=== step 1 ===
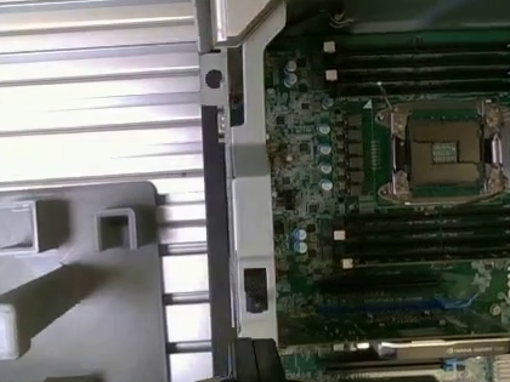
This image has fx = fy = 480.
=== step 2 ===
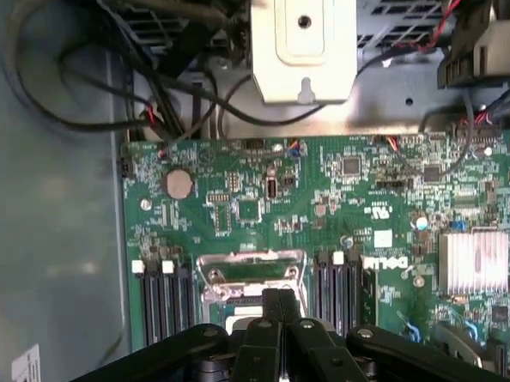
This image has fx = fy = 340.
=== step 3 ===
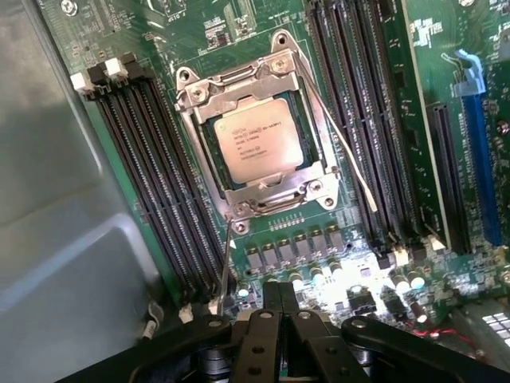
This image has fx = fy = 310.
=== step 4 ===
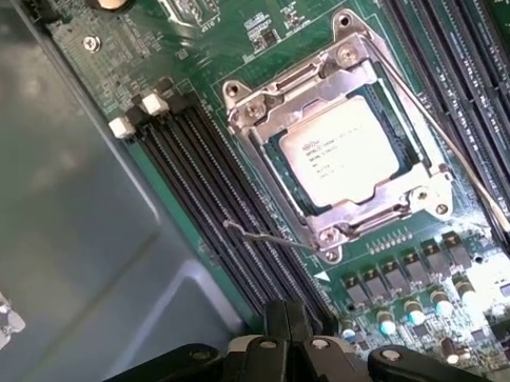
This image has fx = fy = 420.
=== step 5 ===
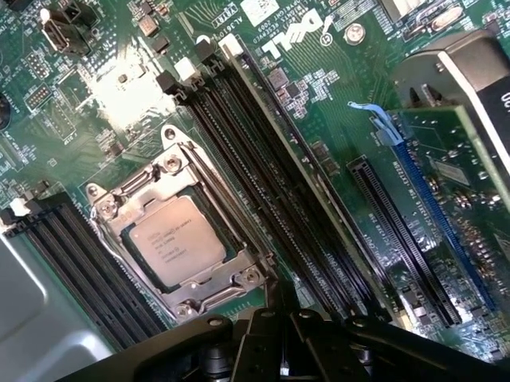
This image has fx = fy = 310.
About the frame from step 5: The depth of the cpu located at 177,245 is 0.161 meters.
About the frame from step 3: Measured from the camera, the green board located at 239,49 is 0.169 meters away.
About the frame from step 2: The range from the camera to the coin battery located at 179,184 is 0.235 meters.
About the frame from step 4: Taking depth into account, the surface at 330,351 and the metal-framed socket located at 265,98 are 0.114 meters apart.
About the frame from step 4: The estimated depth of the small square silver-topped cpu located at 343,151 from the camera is 0.182 meters.
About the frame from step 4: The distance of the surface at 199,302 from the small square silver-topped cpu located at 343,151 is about 0.105 meters.
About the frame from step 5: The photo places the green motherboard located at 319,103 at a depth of 0.139 meters.
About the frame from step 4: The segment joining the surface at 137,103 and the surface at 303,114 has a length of 0.081 meters.
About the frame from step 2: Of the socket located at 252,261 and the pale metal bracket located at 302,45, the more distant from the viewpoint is the socket.
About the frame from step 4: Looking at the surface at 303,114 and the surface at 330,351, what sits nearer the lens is the surface at 330,351.
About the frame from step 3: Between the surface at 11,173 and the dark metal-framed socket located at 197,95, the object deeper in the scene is the dark metal-framed socket located at 197,95.
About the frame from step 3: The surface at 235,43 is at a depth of 0.168 meters.
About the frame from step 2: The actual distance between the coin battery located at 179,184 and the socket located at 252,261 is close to 0.076 meters.
